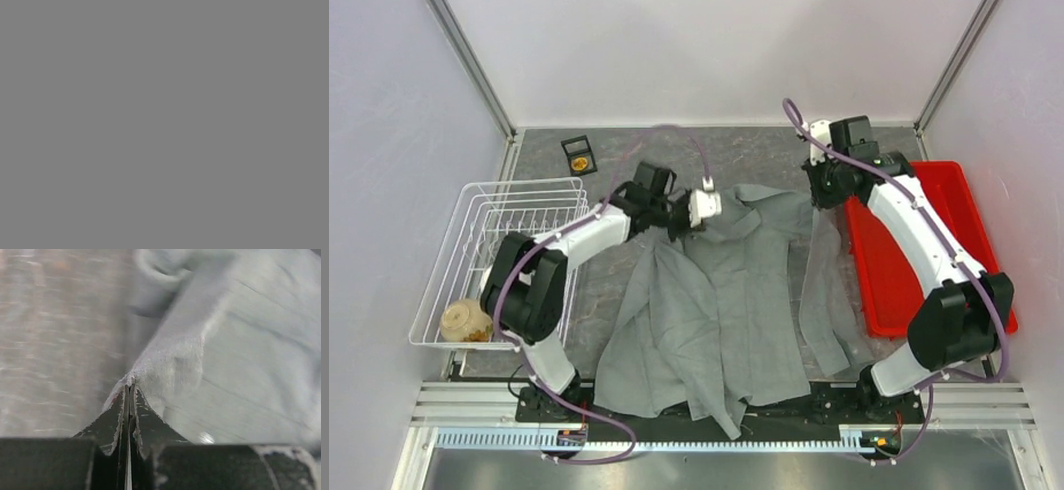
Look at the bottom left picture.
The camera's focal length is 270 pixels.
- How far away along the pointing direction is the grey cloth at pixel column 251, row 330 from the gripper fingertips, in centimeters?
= 12.7
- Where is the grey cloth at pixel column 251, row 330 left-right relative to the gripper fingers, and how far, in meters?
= right by 0.131
